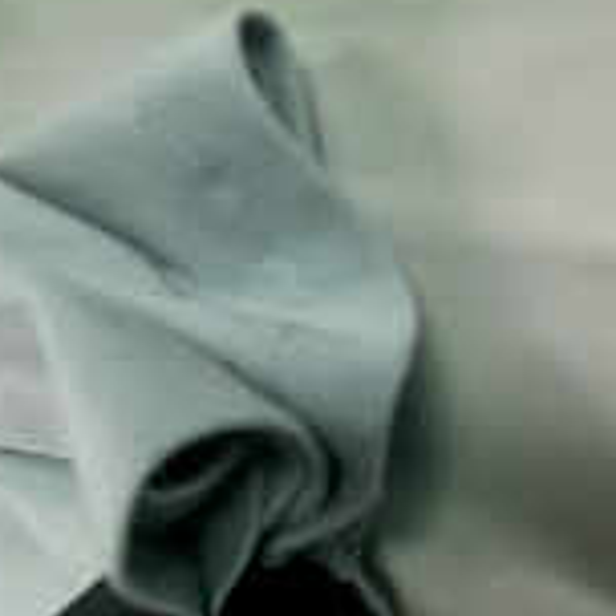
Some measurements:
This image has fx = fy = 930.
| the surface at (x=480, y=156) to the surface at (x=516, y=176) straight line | 0.2 inches |
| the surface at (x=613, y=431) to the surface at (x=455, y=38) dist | 1.9 inches |
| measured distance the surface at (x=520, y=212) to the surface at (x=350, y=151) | 0.9 inches |
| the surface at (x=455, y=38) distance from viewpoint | 4.1 inches |
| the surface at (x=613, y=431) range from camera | 4.4 inches |
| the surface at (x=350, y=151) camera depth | 4.6 inches |
